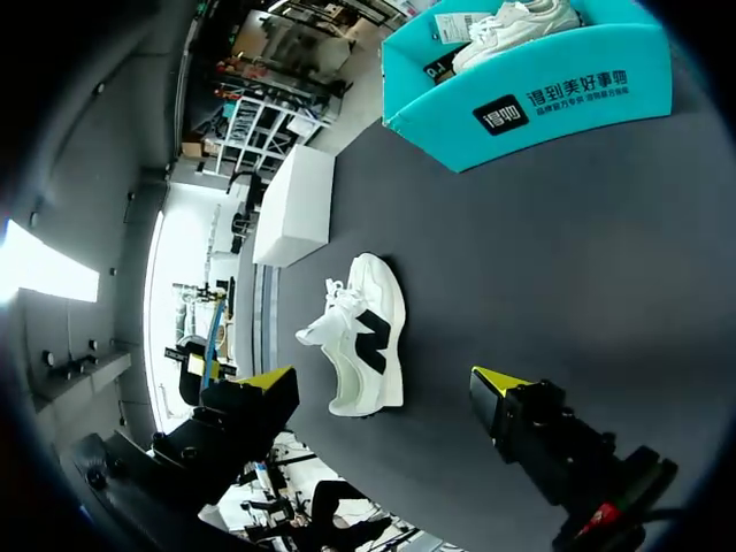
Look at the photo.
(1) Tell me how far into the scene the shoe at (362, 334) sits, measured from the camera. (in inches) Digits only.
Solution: 14.8
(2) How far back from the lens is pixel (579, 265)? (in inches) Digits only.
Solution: 8.3
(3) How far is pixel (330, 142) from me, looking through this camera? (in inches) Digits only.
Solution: 107.2
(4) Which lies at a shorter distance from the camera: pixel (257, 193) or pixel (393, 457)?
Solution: pixel (393, 457)
